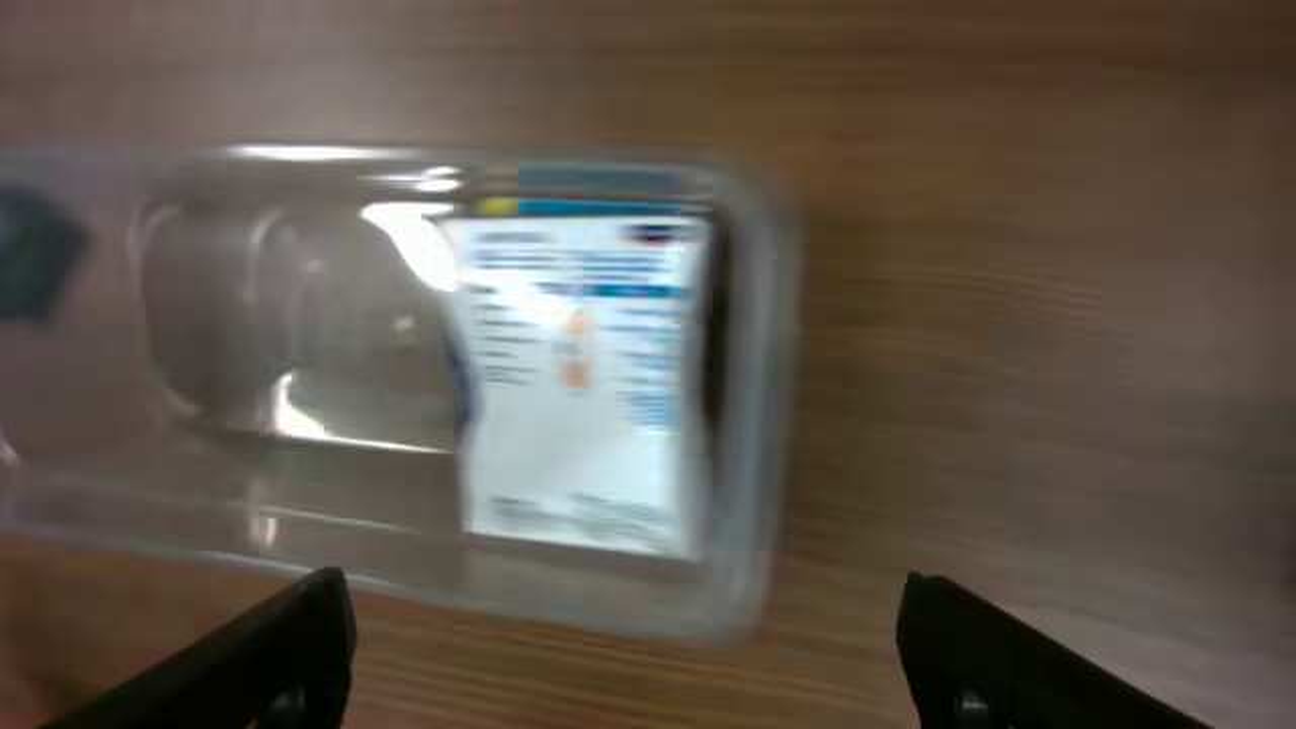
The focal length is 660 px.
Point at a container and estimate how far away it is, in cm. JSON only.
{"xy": [246, 363], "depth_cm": 31.5}
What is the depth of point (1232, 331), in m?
0.232
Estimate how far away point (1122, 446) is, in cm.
24.6
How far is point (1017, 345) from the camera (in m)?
0.246
